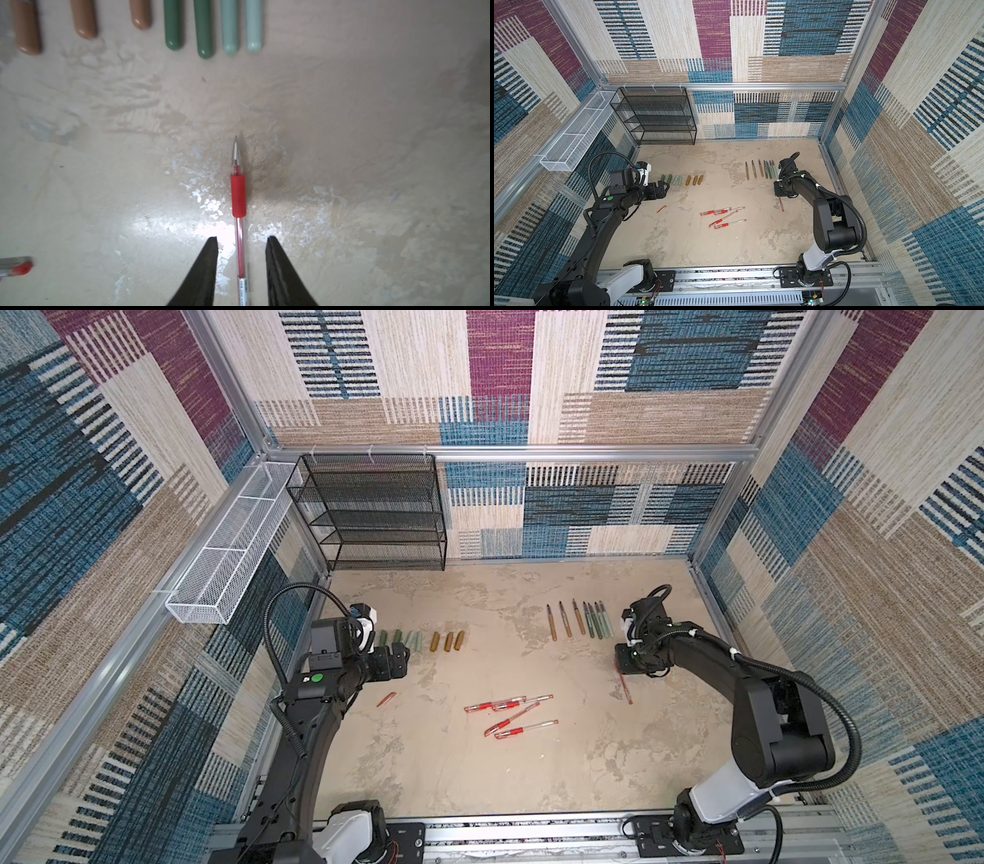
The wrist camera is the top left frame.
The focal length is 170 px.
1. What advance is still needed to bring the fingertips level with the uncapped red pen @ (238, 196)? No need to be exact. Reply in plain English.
Counting only the direction the gripper points, the uncapped red pen @ (238, 196) is ahead of the jaw tips by 3 centimeters.
